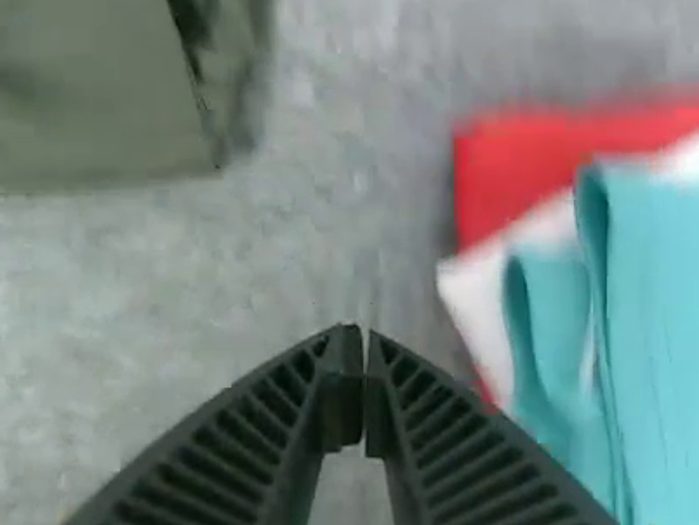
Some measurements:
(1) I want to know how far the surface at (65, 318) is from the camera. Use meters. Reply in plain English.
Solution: The surface at (65, 318) sits 0.236 meters from the camera.
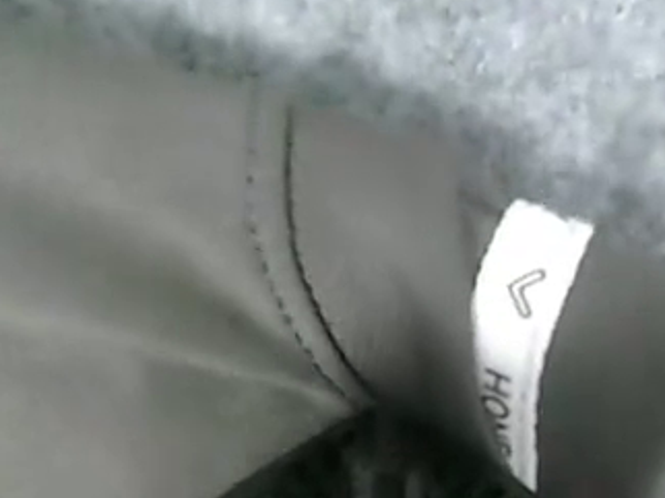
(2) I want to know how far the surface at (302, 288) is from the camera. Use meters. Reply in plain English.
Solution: The surface at (302, 288) sits 0.112 meters from the camera.
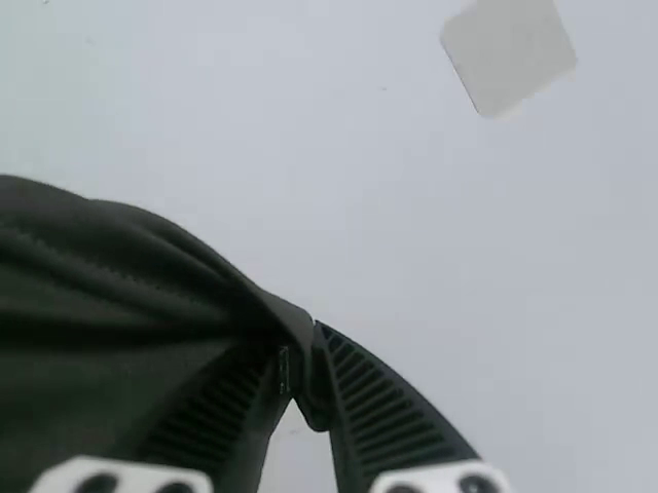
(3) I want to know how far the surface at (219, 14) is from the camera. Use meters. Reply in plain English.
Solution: The surface at (219, 14) sits 0.249 meters from the camera.
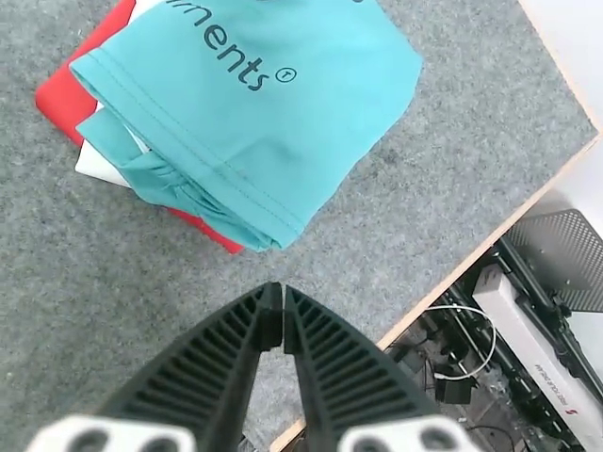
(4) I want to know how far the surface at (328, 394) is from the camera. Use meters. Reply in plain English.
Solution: The surface at (328, 394) sits 0.088 meters from the camera.
